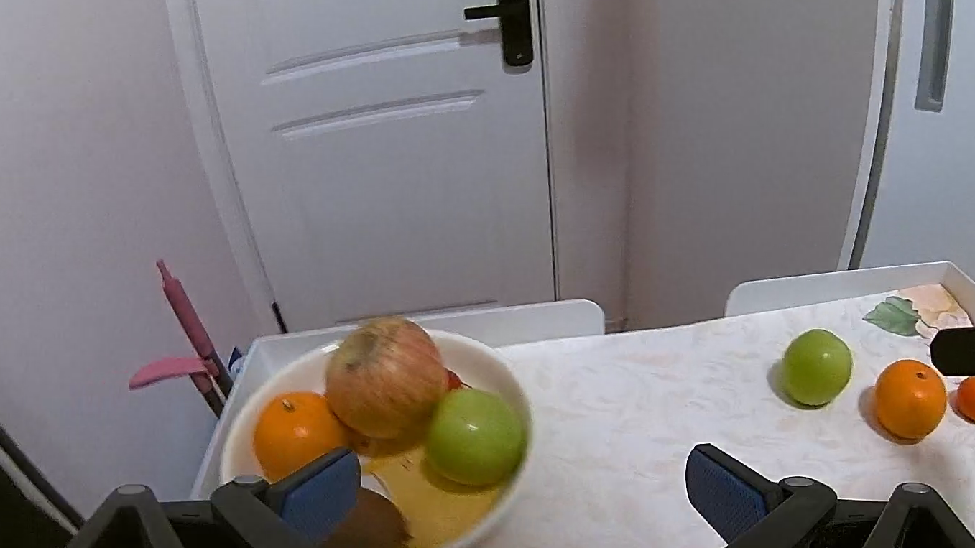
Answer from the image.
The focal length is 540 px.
How wide is the green apple at (476, 437), so I know how far to open the claw, in inches?
Answer:
roughly 2.0 inches
Report the point-to-point distance between the pale floral cloth at (603, 521) and the green apple at (476, 437). Give it in inches.
Answer:
About 3.4 inches.
The bowl at (476, 363) or the green apple at (476, 437): which one is nearer the camera?
Answer:
The green apple is closest.
